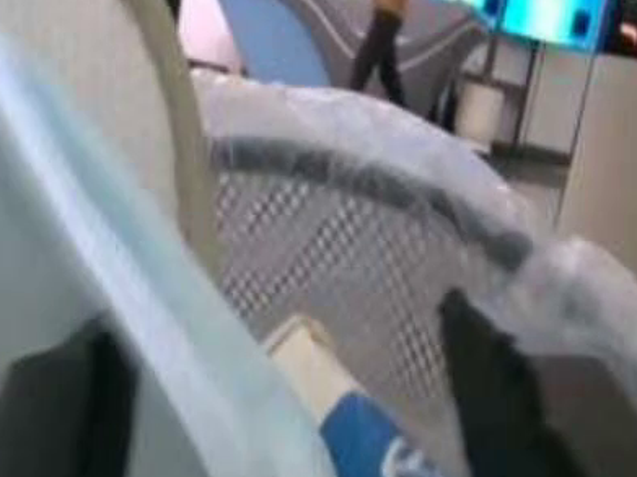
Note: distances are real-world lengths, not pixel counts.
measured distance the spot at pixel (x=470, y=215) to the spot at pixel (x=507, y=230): 9 millimeters
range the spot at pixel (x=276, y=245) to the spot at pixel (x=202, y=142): 28 millimeters
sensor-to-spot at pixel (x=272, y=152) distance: 198 millimeters
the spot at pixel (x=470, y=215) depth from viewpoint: 182 millimeters
